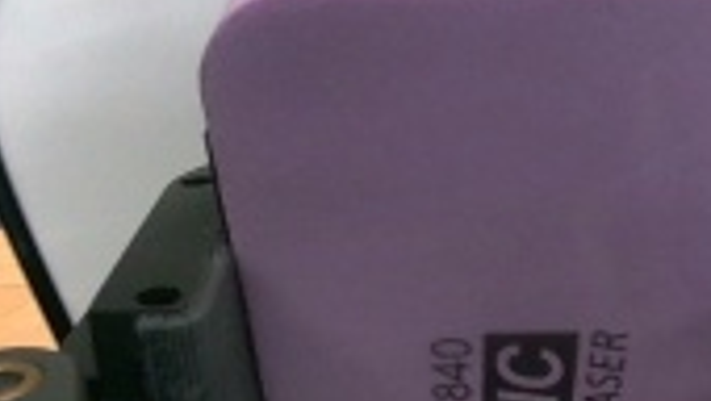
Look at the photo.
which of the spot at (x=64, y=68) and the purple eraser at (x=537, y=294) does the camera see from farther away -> the spot at (x=64, y=68)
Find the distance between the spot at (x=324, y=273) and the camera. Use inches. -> ~3.5 inches
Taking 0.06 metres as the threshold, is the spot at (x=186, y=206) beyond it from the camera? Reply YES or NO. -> YES
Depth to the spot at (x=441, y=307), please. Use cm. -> ~9.1 centimetres
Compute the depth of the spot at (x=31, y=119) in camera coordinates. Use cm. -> ~14.1 centimetres
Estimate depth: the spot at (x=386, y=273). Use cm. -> ~8.9 centimetres
